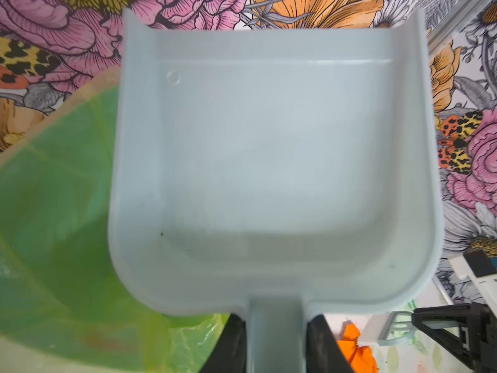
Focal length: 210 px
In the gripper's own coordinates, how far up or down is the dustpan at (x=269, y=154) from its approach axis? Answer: 5.4 cm up
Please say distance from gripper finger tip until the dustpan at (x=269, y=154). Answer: Approx. 6.2 cm
